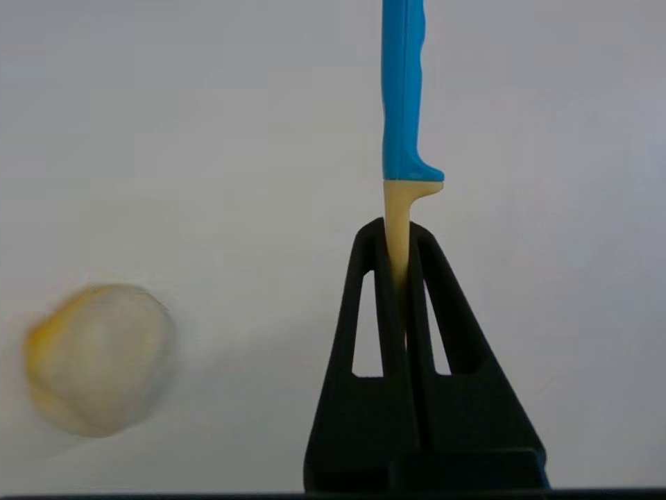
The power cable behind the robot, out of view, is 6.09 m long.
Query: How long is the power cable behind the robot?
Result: 6.09 m
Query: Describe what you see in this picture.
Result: A black gripper with two tapered fingers points up from the bottom of the view, with a blue and tan utensil between its fingertips. To the left, a blurry, roundish object in white and yellow sits on a plain white surface. Nothing else stands out in the scene.
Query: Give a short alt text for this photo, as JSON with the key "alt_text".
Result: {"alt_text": "A black robot gripper holding a blue and tan utensil above a white surface, with a blurry white and yellow round object to the left"}
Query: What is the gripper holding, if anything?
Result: A blue and tan knife-like utensil
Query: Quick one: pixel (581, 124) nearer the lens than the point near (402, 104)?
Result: No
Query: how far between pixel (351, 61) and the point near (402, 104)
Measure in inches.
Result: 8.1 inches
